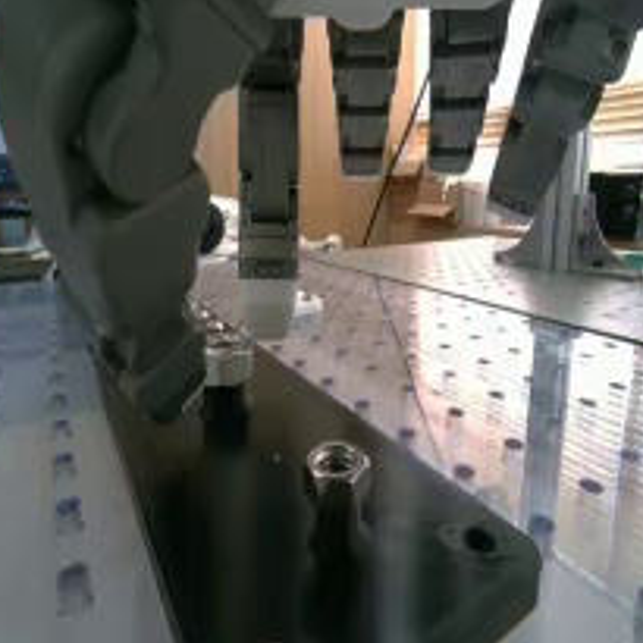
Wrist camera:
Query: What depth would a depth sensor at the camera report for the silver hex nut @ (227, 352), in centimeters? Roughly is fine.
Result: I'd estimate 14 cm.
Query: I'd like the distance from the camera to the point at (525, 274). (Unit: centimeters) Roughly is fine.
Result: It's 42 cm away.
Query: Give the depth of the point at (233, 584) relative to the camera. (Unit: centimeters) Roughly is fine.
Result: That's 8 cm.
Query: how far is the silver hex nut @ (227, 352) from the point at (205, 515) in real life
(Unit: centimeters) Roughly is fine.
Result: It's about 5 cm.
Query: For the log: distance between the point at (233, 584) and the point at (600, 177), in centimeters? Roughly is fine.
Result: About 253 cm apart.
Query: Does the point at (205, 515) appear closer to the camera than the point at (600, 177) in this picture? (Y/N)
Result: Y
Query: In the actual world, the point at (525, 274) is how far from the point at (462, 183), in centimeters? Roughly is fine.
Result: Roughly 273 cm in a straight line.
